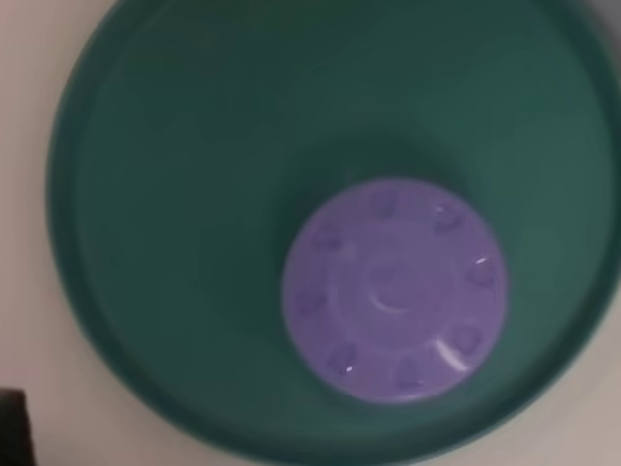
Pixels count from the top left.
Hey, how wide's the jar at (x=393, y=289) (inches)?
3.2

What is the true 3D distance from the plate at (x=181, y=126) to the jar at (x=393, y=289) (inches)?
4.3

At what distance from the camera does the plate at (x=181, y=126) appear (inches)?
16.6

